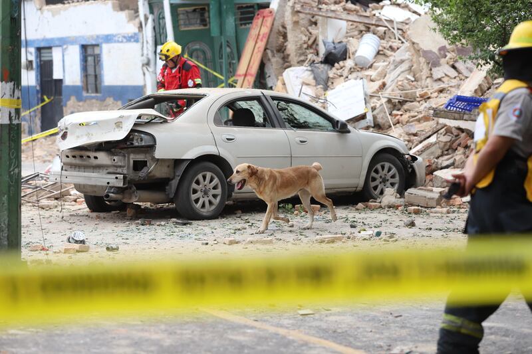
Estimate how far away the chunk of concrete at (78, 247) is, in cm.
1546.9
